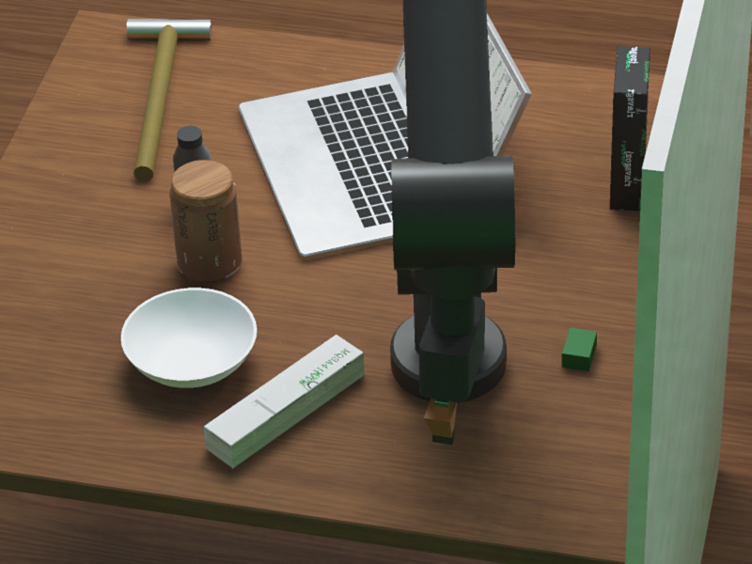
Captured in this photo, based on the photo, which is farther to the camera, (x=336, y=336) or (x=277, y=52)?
(x=277, y=52)

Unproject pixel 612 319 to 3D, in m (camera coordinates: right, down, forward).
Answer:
(0.275, 0.043, 3.157)

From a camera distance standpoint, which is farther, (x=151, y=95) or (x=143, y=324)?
(x=151, y=95)

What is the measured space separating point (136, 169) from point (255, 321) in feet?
1.154

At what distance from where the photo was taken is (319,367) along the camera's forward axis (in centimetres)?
305.9

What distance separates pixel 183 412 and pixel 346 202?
0.392 meters

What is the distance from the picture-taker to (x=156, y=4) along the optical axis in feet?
15.984

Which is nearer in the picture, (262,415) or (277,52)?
(262,415)

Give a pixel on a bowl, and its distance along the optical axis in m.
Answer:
(189, 336), 3.150 m

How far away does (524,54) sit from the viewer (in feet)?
15.505

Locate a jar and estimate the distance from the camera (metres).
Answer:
[205, 221], 3.157 metres

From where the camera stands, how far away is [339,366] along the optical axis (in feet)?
10.035

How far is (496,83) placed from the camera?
3.244m

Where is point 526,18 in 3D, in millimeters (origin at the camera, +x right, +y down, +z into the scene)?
(267, -467, 4804)

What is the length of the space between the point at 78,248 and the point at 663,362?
0.844m

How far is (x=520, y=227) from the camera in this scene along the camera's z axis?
3.285 meters

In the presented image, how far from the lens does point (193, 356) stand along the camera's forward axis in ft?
10.255

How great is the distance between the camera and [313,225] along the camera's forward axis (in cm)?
328.2

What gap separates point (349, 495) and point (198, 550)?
37.55 inches
